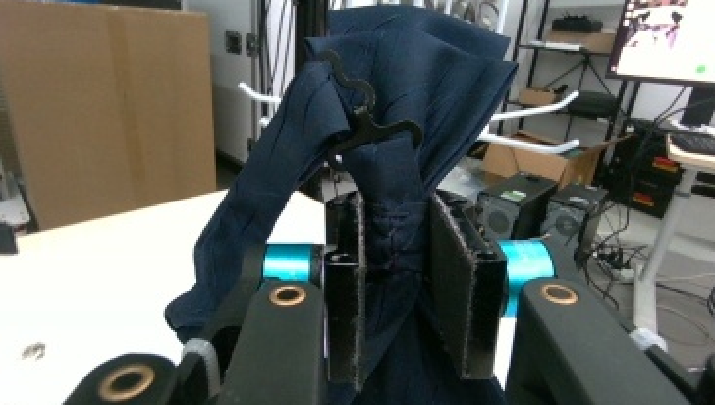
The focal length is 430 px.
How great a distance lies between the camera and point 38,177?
5.272ft

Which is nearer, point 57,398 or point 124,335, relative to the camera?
point 57,398

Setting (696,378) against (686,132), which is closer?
(696,378)

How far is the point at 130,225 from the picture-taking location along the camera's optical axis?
1.786 ft

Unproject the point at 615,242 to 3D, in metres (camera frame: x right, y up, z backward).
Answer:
(1.199, -0.188, -1.987)

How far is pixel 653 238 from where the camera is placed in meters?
2.25

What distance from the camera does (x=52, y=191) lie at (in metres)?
1.65

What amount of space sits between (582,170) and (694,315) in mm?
1031

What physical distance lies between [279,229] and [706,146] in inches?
50.54

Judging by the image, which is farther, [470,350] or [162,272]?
[162,272]

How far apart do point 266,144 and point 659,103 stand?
3116 mm

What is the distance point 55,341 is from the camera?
0.34 meters

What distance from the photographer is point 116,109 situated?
1.66 meters

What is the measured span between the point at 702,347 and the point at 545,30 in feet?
8.01

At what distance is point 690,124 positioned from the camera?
147.6 cm

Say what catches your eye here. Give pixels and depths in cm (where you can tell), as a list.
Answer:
- small black hanger hook (368, 115)
- dark navy cloth (409, 85): 11.0 cm

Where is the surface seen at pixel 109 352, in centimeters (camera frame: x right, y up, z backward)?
(-20.1, -12.2, -33.6)

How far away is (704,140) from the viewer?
1.28m
